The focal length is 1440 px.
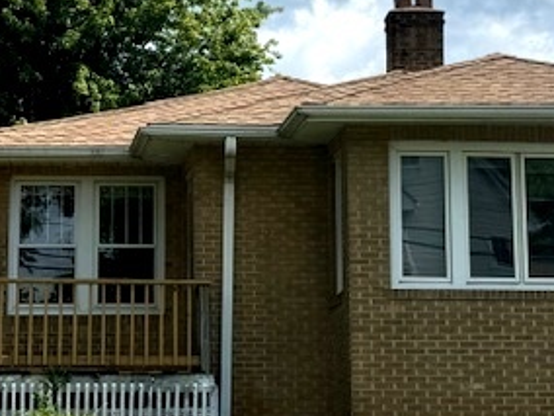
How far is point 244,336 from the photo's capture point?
50.7ft

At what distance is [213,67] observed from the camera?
3059 cm

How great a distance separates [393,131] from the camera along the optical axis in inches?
559

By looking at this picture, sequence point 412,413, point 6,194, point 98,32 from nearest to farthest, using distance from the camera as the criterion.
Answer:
point 412,413, point 6,194, point 98,32

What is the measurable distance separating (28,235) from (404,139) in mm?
4936

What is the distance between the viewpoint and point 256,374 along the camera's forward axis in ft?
50.6

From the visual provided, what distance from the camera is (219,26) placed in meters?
31.3

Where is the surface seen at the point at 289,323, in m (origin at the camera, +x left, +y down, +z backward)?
(-0.13, 1.23, -15.56)

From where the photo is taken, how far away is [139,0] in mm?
29176

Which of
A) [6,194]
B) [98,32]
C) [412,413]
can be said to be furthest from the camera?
[98,32]

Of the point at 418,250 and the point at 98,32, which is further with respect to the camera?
the point at 98,32

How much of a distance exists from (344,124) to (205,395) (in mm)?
3196

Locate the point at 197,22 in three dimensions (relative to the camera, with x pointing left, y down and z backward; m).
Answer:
(1.68, -3.95, -30.43)

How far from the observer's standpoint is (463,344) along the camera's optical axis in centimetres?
1412

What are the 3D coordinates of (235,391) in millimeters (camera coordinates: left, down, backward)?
(448, 1942, -15371)

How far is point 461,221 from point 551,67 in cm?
284

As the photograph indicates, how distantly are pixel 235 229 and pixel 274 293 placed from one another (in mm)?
811

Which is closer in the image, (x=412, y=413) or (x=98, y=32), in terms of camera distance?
(x=412, y=413)

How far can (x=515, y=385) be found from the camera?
1413cm

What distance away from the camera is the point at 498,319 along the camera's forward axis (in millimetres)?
14181

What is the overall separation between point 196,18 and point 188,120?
616 inches

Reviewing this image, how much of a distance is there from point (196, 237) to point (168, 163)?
1322 millimetres
